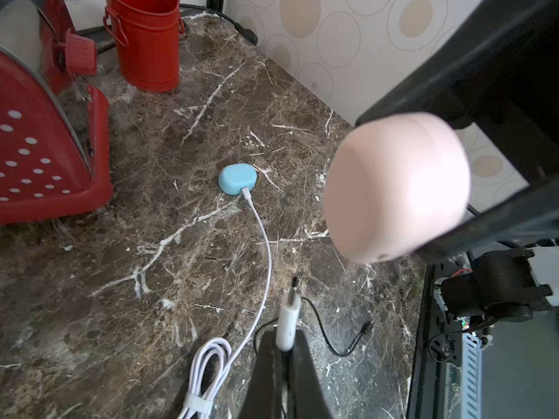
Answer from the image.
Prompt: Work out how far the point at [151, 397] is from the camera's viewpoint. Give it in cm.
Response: 23cm

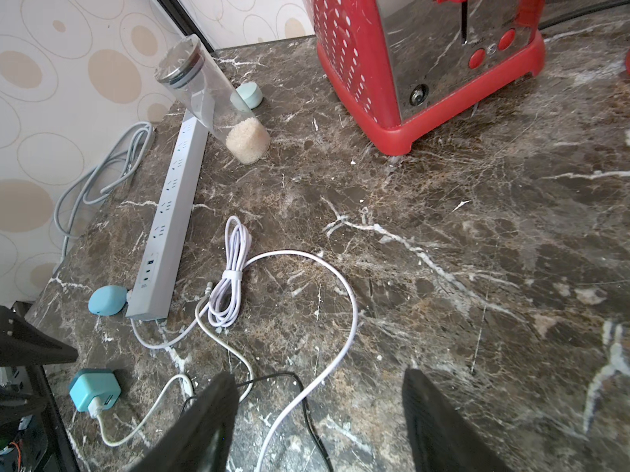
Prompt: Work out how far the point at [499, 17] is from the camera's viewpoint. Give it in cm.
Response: 22cm

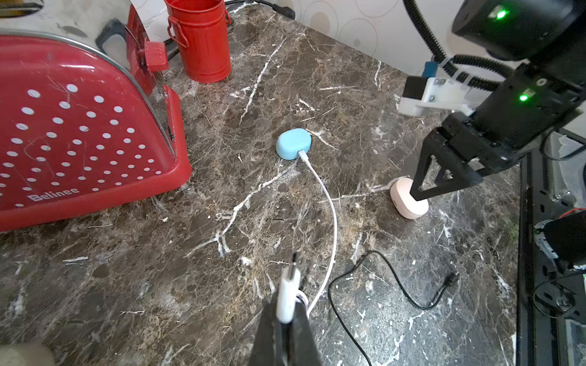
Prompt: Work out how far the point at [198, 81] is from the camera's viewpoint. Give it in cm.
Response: 42cm

